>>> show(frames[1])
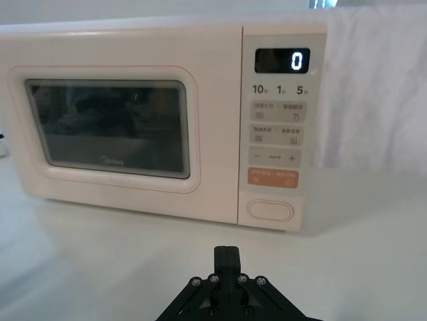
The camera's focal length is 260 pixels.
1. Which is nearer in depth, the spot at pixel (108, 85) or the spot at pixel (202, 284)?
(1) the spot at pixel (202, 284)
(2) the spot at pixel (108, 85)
(1)
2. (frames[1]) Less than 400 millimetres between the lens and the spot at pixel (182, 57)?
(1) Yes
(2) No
(1)
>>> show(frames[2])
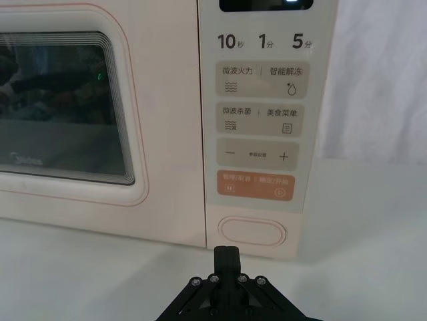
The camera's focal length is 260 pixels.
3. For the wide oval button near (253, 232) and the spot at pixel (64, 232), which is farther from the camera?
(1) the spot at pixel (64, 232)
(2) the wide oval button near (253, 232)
(1)
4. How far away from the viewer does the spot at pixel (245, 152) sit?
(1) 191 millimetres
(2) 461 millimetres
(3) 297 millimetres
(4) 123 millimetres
(1)
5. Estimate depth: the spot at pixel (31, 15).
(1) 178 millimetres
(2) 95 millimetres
(1)
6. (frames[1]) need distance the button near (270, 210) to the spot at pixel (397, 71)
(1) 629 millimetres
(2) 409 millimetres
(2)
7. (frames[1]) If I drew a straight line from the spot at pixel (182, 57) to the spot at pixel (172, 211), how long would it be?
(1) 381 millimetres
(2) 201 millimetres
(2)
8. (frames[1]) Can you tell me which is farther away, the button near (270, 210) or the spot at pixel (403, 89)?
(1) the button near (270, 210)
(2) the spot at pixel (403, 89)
(2)
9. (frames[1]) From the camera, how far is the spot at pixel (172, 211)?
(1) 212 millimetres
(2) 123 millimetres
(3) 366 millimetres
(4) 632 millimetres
(3)
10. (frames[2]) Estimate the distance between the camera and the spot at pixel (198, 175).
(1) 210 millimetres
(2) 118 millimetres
(1)
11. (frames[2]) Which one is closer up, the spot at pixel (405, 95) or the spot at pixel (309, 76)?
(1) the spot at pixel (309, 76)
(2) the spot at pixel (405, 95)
(1)
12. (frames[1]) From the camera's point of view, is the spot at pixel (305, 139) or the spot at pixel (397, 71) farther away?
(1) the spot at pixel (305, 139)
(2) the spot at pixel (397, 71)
(2)
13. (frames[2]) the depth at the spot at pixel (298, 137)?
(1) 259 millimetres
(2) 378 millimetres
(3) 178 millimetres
(3)
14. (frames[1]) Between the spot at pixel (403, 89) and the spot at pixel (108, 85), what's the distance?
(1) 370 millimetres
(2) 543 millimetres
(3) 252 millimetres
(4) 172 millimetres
(2)
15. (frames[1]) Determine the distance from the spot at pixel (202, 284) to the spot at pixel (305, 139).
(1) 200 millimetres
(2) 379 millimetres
(1)
